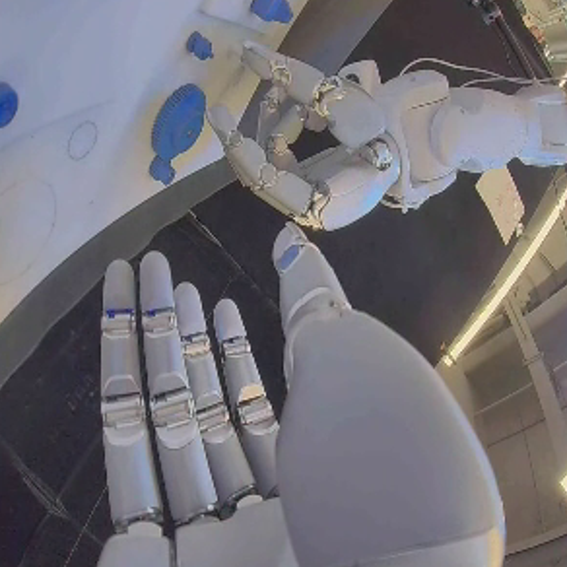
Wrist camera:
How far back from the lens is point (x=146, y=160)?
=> 22.9 cm from the camera.
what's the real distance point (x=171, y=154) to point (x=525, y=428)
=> About 327.5 cm.
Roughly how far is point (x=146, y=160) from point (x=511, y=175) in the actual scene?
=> The distance is about 137.3 cm.
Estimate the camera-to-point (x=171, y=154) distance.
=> Maybe 23.0 cm.
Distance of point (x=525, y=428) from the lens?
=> It's roughly 178.7 cm from the lens.
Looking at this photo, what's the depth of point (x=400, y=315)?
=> Close to 101.9 cm.
